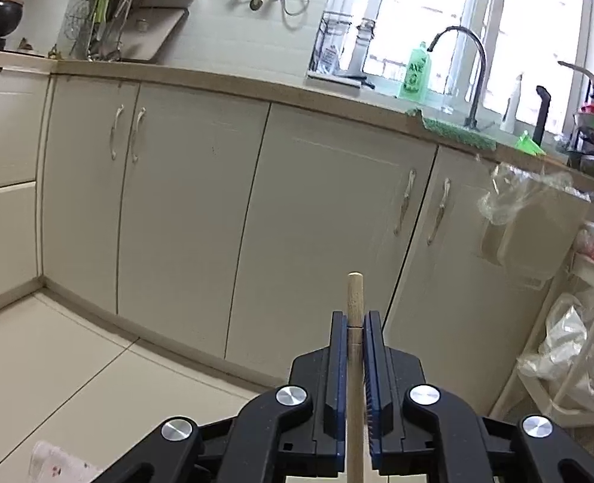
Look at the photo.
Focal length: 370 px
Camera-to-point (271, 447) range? 6.4 cm
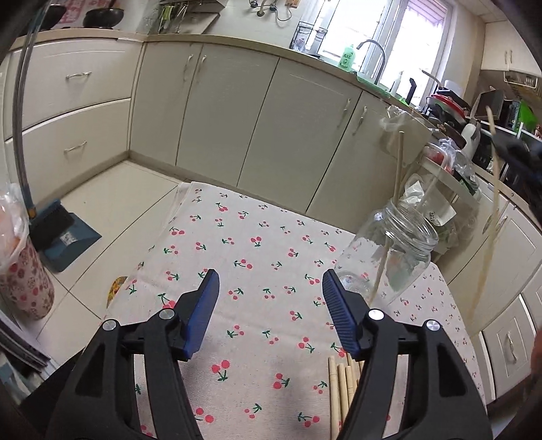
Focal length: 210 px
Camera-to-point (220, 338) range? 14.2 cm
